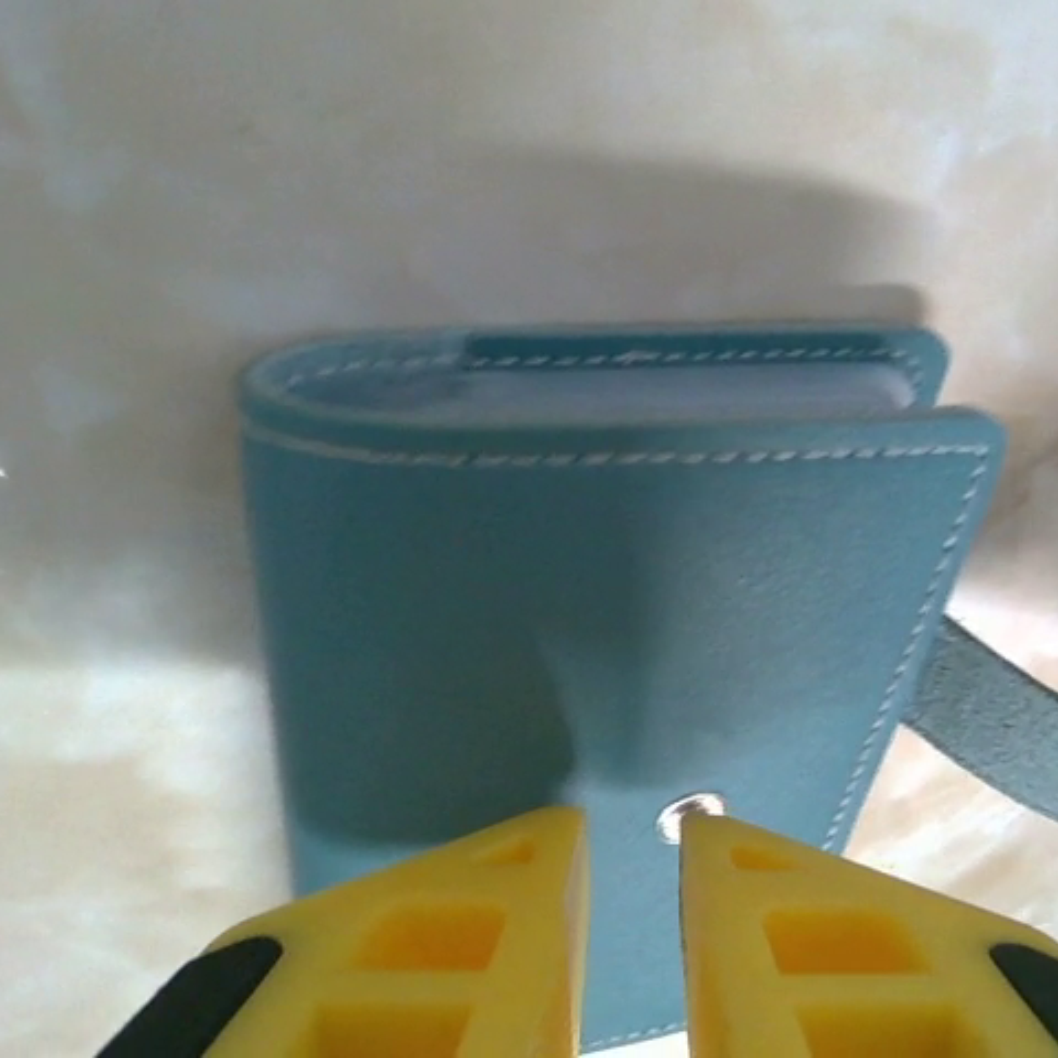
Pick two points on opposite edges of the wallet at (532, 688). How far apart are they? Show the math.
Physical size ≈ 7.1 cm
Endpoints: (273, 691), (914, 684)
Apparent size = √((914 - 273)² + (691 - 684)²) = 641 px
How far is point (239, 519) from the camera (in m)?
0.09
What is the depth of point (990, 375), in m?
0.12
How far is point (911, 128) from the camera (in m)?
0.09
